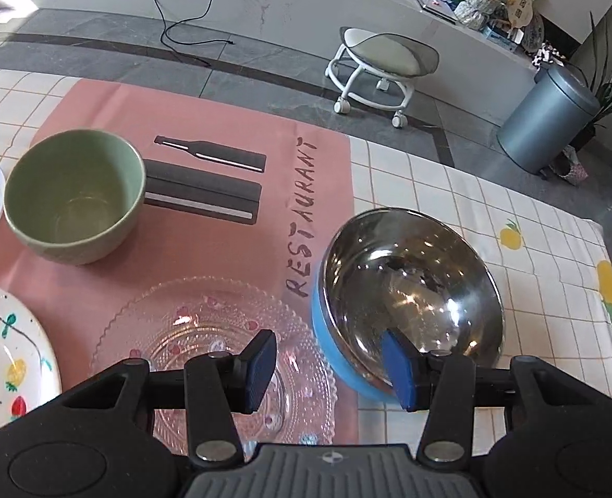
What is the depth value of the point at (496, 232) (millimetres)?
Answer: 383 mm
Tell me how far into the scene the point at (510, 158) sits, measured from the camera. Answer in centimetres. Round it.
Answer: 130 cm
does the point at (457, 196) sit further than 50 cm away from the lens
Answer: No
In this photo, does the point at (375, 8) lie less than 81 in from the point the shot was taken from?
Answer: Yes
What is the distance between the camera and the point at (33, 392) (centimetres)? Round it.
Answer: 17 cm
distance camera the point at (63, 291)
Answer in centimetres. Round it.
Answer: 22 cm
